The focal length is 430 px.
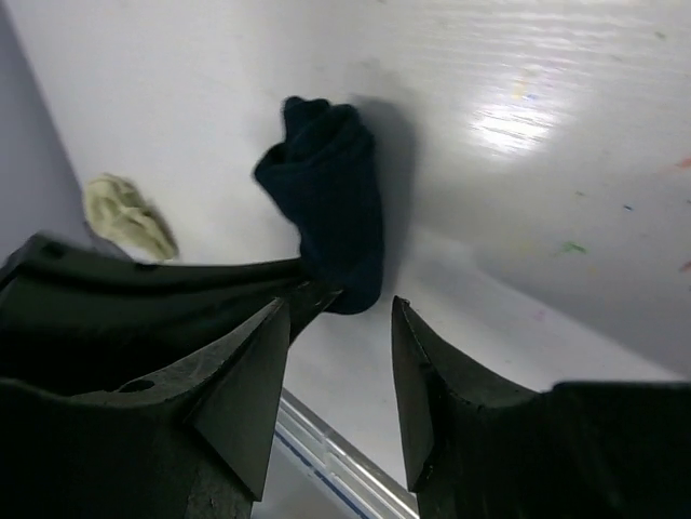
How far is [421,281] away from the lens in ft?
0.609

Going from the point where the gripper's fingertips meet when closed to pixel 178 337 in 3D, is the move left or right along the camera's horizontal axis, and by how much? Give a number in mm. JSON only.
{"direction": "left", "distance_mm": 63}

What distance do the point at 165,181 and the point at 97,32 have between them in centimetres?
11.3

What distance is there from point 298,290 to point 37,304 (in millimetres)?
93

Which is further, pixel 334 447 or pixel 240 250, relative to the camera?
pixel 334 447

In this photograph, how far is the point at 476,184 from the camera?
0.479ft

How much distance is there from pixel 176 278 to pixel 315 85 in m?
0.099

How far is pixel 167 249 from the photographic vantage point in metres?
0.384

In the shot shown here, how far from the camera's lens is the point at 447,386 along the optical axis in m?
0.076

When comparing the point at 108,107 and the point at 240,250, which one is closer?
the point at 240,250

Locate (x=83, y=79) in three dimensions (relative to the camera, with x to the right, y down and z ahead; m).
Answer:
(-0.238, -0.157, 0.370)

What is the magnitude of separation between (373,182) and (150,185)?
0.280m

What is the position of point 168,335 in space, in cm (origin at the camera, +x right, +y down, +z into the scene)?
(-7.1, 3.0, 16.2)

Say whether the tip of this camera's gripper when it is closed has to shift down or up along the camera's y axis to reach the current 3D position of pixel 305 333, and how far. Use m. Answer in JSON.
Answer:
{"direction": "down", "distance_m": 0.033}

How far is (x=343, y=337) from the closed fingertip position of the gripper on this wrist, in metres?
0.106

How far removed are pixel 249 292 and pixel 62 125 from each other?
463mm

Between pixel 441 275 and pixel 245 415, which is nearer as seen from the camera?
pixel 245 415

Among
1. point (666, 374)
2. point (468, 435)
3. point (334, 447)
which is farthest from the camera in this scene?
point (334, 447)

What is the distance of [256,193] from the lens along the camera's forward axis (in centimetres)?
24.9

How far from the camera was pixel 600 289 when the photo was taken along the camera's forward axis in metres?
0.131

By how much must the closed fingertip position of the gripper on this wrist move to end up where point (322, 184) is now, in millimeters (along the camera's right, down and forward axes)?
(-6, -44, -2)

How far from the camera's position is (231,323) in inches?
6.85

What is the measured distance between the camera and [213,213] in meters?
0.302

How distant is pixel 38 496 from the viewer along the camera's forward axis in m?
0.039

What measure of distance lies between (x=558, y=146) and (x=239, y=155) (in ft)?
0.584

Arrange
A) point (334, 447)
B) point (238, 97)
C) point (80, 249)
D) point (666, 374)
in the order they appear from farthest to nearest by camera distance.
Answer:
point (334, 447) → point (238, 97) → point (80, 249) → point (666, 374)

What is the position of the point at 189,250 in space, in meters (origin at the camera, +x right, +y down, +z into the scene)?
(-0.144, -0.006, 0.369)
